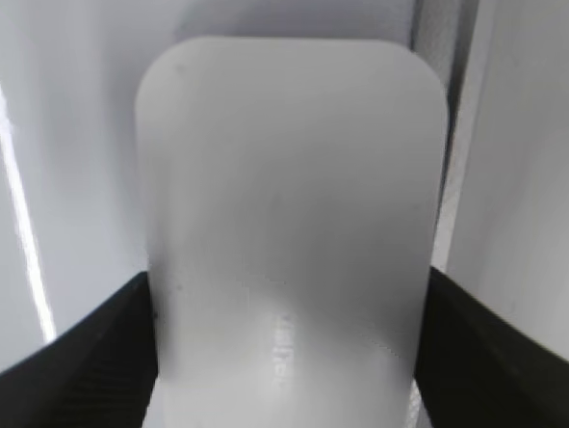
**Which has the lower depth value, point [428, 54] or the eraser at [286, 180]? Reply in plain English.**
Measured from the camera, the closer of point [428, 54] and the eraser at [286, 180] is the eraser at [286, 180].

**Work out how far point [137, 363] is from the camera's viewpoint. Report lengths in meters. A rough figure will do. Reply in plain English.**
Along the camera's viewing axis, point [137, 363] is 0.10 meters out.

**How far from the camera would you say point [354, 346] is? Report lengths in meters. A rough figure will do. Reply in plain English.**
From where the picture was taken, point [354, 346] is about 0.10 meters away.

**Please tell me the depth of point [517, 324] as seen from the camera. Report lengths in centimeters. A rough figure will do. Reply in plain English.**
The distance from the camera to point [517, 324] is 15 centimeters.

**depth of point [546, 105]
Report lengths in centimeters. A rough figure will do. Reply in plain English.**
The camera is separated from point [546, 105] by 12 centimeters.

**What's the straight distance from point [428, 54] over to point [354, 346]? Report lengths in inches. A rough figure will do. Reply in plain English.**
Point [428, 54] and point [354, 346] are 3 inches apart.

